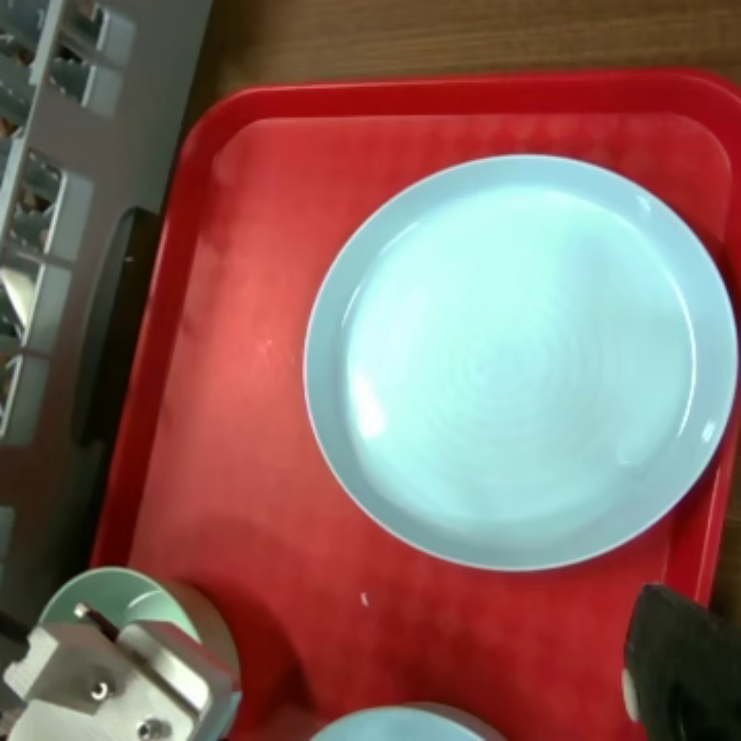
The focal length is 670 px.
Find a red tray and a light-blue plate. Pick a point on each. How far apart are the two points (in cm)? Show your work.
Red tray: at (369, 624), depth ~ 32.1 cm
Light-blue plate: at (521, 350), depth ~ 30.7 cm
Gap across the image ~ 14.8 cm
Depth gap = 32.1 - 30.7 = 1.4 cm
Total distance = sqrt(gap across the image**2 + depth gap**2) = sqrt(14.8**2 + 1.4**2) = 14.9 cm
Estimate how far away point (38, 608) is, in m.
0.383
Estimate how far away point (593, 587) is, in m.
0.283
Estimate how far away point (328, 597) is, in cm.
33.3
